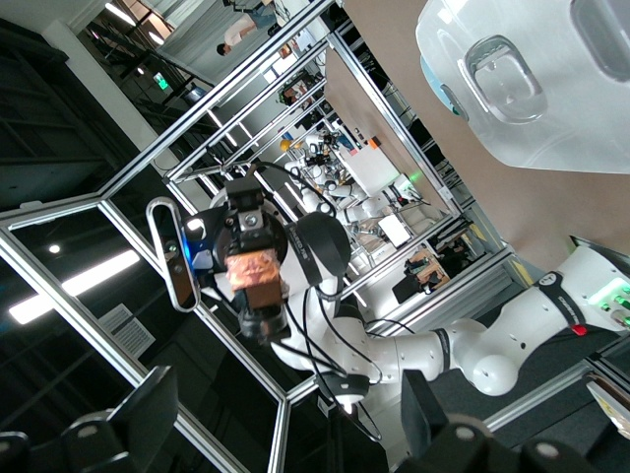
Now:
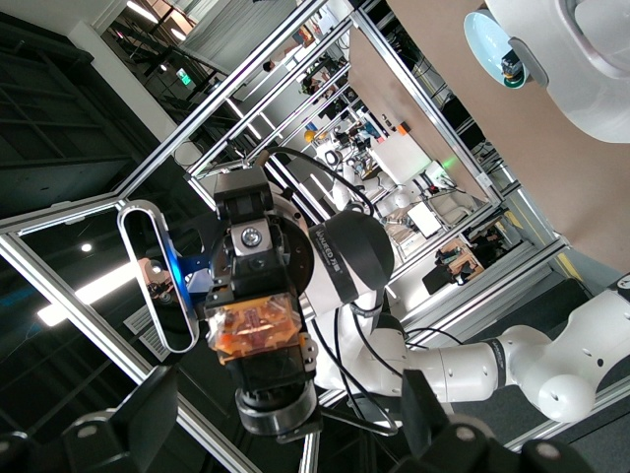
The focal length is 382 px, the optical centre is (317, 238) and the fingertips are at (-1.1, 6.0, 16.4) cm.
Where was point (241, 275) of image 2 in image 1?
[245, 240]
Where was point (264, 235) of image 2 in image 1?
[259, 218]
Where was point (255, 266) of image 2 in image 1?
[253, 236]
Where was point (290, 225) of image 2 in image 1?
[271, 219]
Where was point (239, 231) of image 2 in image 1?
[243, 215]
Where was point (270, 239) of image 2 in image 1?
[262, 222]
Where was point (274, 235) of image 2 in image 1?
[264, 219]
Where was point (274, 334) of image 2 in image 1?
[265, 274]
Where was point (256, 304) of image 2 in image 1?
[255, 255]
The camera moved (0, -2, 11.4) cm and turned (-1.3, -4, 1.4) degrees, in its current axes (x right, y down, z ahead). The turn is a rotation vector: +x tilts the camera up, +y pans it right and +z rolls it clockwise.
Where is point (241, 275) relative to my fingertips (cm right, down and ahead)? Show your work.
Same point in image 1: (245, 240)
Lens distortion: small
Corrected for the turn = (245, 240) rotated by (1.3, 4, -1.4) degrees = (272, 233)
Disparity in y = 233 - 275 = -42 px
Pixels from centre = 233 - 238 = -5 px
Depth = (focal length * move down - pixels from centre * move ahead) / disparity = (382 * (-2) - (-5) * 11.4) / (-42) = (-764 - (-57)) / (-42) = -707 / (-42) = 16.8 cm
Right of the camera = (x - centre x) * depth / focal length = (241 - 317) * 16.8 / 382 = -3.3 cm
Down from the camera = (y - centre y) * depth / focal length = (275 - 238) * 16.8 / 382 = 1.6 cm
From the fingertips = (right, down, depth) - fingertips = (-3.3, 1.6, 16.8) - (-1.1, 6.0, 16.4) = (-2.2, -4.4, 0.4) cm
Between the fingers? no
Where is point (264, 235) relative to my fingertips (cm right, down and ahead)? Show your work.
Same point in image 1: (259, 218)
Lens distortion: small
Corrected for the turn = (259, 218) rotated by (1.3, 4, -1.4) degrees = (285, 211)
Disparity in y = 211 - 235 = -24 px
Pixels from centre = 211 - 238 = -27 px
Depth = (focal length * move down - pixels from centre * move ahead) / disparity = (382 * (-2) - (-27) * 11.4) / (-24) = (-764 - (-307.8)) / (-24) = -456.2 / (-24) = 19.0 cm
Right of the camera = (x - centre x) * depth / focal length = (264 - 317) * 19.0 / 382 = -2.6 cm
Down from the camera = (y - centre y) * depth / focal length = (235 - 238) * 19.0 / 382 = -0.1 cm
From the fingertips = (right, down, depth) - fingertips = (-2.6, -0.1, 19.0) - (-1.1, 6.0, 16.4) = (-1.5, -6.1, 2.6) cm
Between the fingers? no
